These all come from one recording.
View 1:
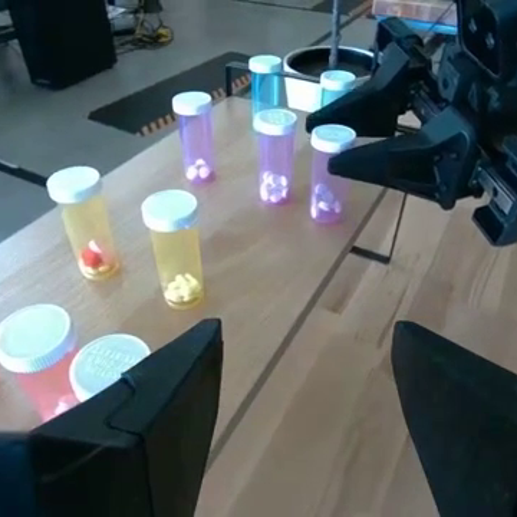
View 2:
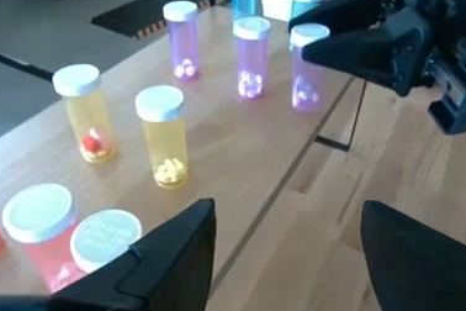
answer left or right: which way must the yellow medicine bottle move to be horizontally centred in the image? right
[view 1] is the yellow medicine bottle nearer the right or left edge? left
